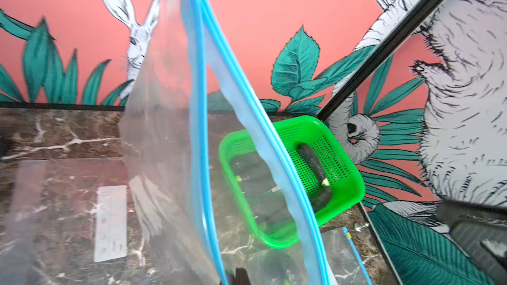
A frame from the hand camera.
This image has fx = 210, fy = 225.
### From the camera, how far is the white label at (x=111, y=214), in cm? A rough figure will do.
42 cm

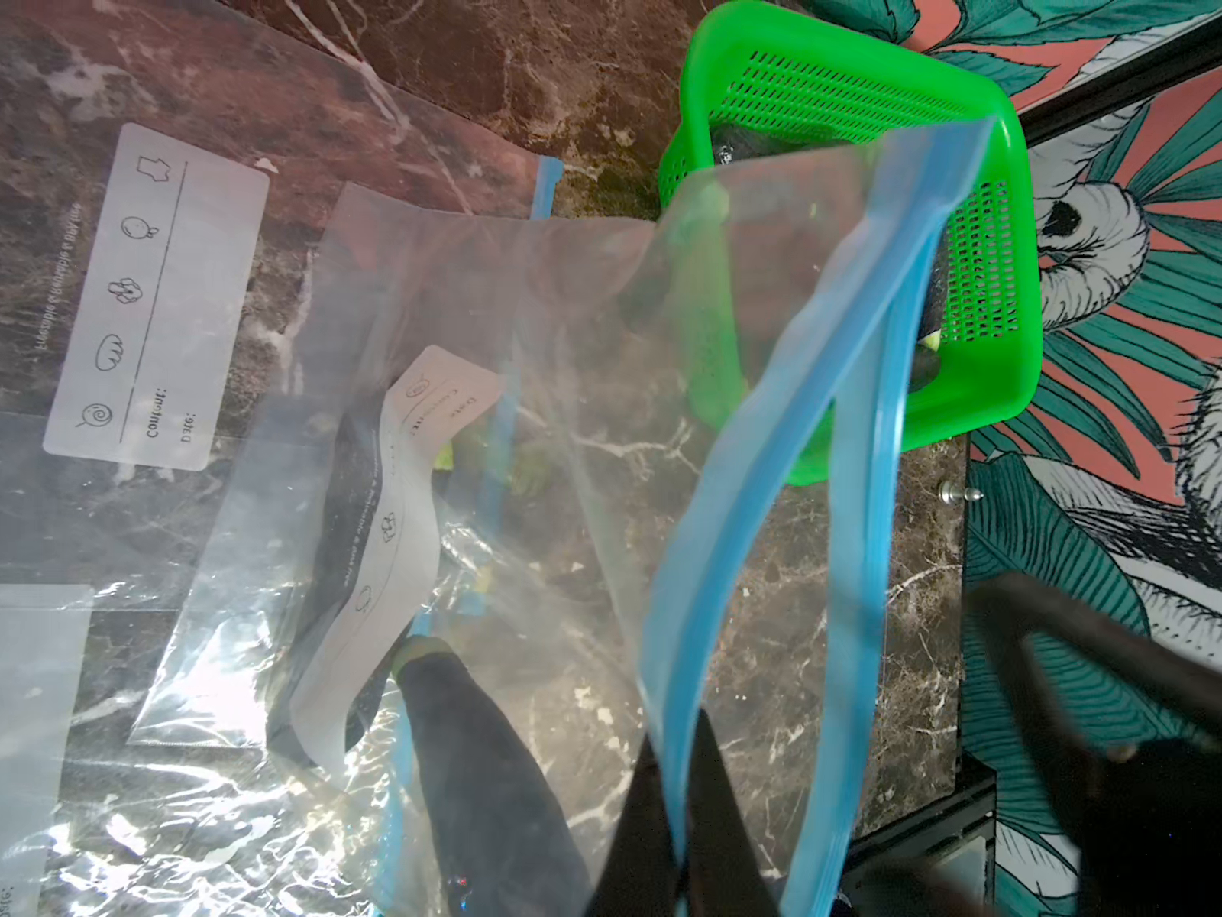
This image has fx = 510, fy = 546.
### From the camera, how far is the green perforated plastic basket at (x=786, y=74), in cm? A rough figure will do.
33 cm

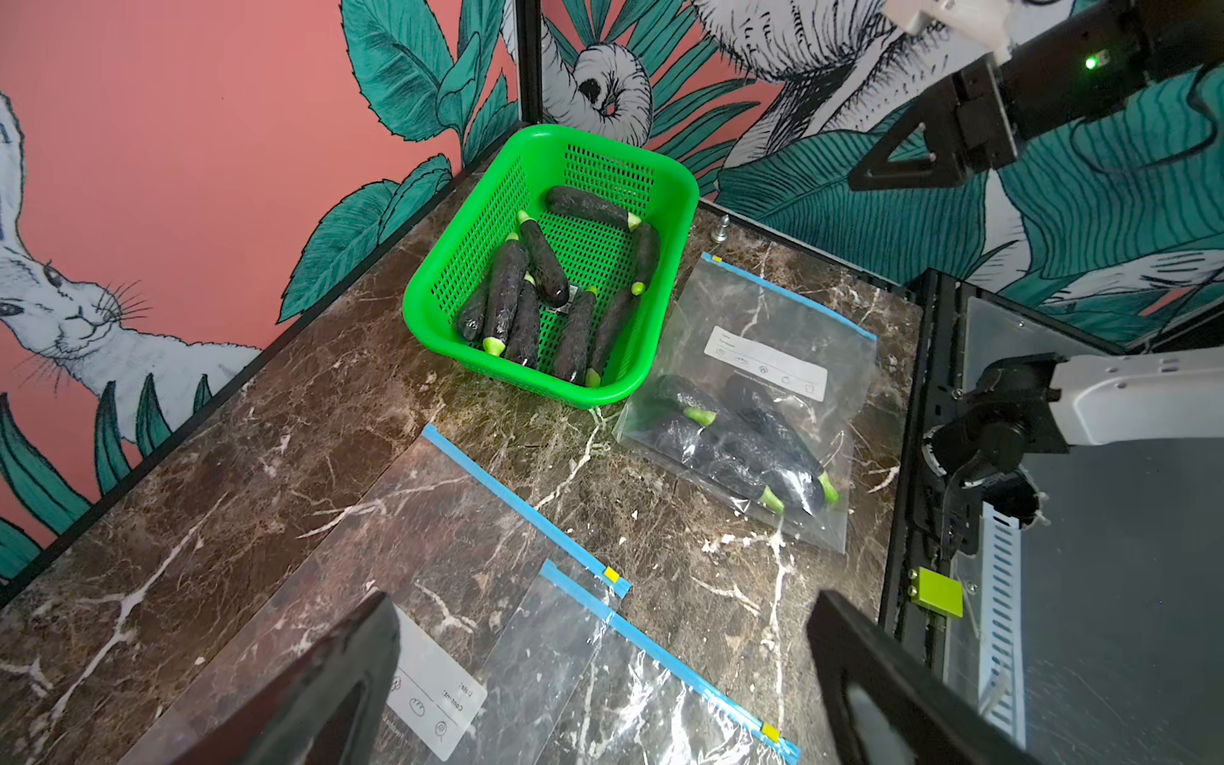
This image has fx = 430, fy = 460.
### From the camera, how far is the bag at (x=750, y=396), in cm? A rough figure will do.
49 cm

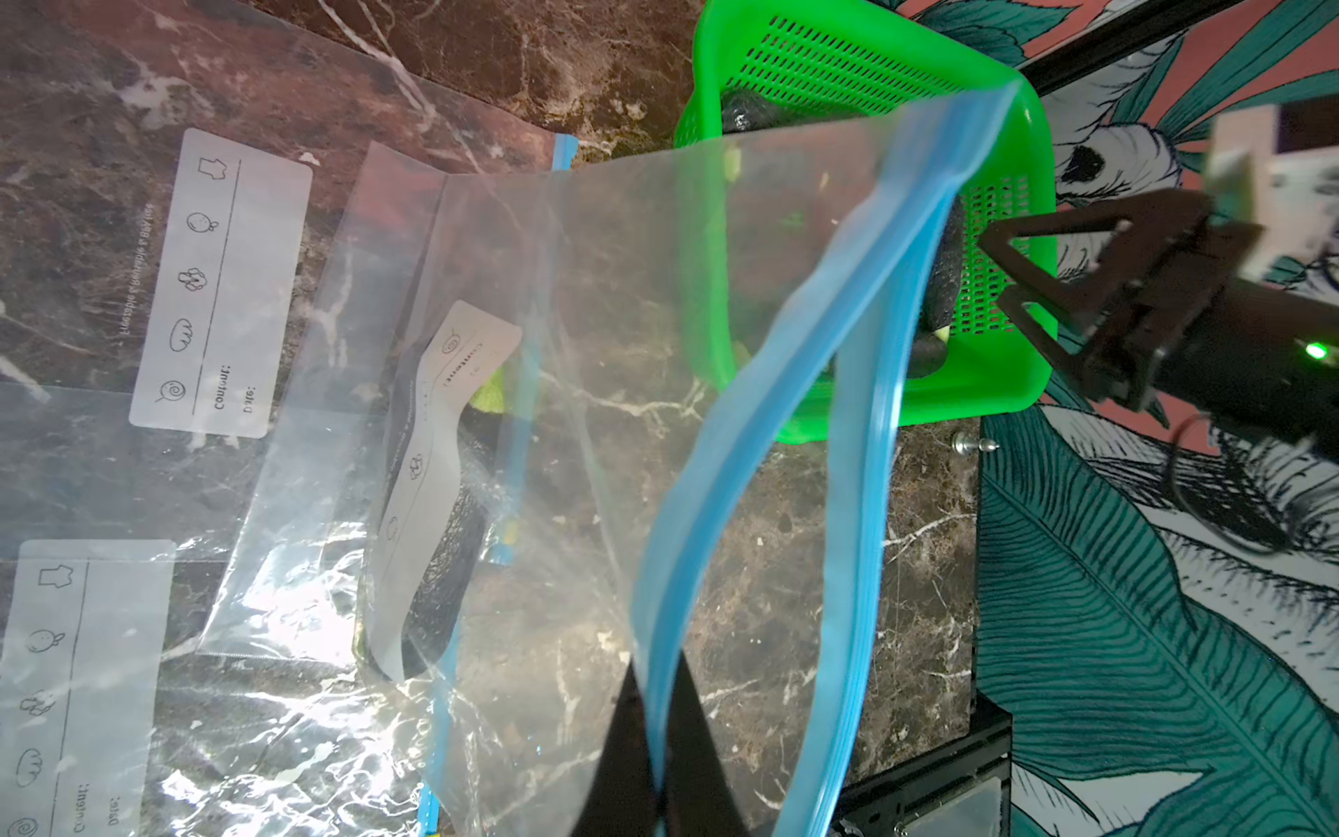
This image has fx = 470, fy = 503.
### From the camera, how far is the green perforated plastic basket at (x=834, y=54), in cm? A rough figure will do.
33 cm

